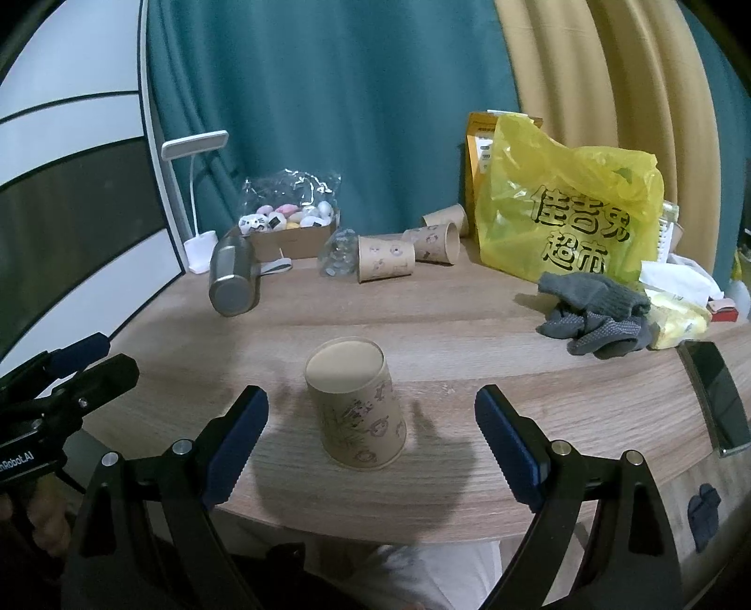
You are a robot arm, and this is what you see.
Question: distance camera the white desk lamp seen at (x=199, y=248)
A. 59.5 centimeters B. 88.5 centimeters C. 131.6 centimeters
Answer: A

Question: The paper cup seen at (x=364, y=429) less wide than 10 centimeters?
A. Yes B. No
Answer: A

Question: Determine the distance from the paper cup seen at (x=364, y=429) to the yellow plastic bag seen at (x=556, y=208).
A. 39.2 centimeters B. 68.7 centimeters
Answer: A

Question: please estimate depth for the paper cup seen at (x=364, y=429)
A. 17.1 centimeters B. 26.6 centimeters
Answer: A

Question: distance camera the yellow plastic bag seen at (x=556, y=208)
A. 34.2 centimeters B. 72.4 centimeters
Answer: A

